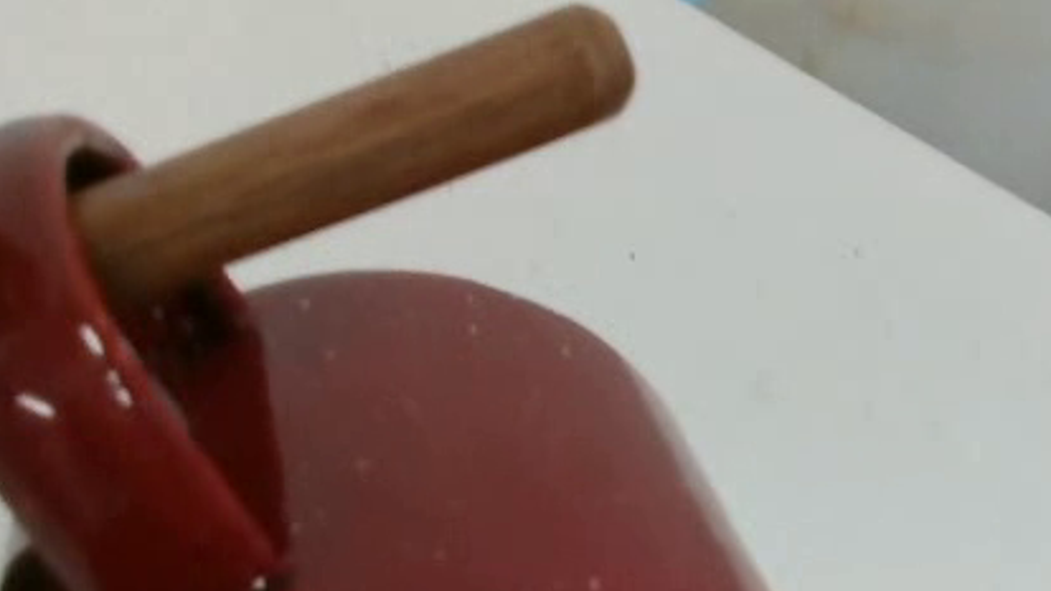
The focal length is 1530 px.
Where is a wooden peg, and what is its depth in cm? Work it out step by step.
Location: (359, 140)
Endpoints: (93, 252), (626, 46)
Size in pixels = sqrt((626 - 93)^2 + (252 - 46)^2) = 571 px
Real size: about 4.5 cm
Depth = focal length * real size / size in pixels = 1530 * 4.5 / 571 = 12.1 cm
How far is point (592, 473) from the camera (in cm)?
14.7
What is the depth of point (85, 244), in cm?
12.2
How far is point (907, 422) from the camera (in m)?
0.491
